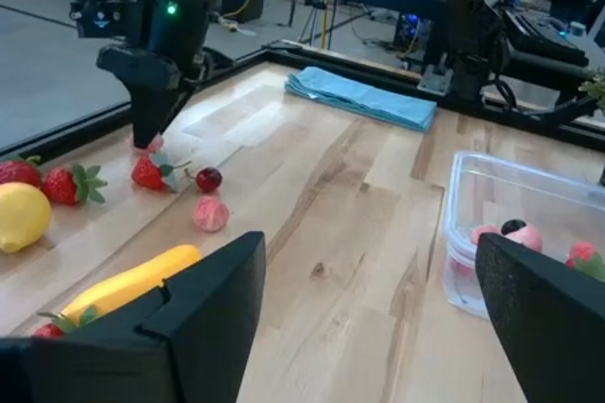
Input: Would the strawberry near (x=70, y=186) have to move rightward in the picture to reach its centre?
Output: yes
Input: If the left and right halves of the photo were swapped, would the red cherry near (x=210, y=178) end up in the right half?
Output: yes
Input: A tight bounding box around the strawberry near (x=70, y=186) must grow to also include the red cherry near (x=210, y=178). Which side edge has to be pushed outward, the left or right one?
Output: right
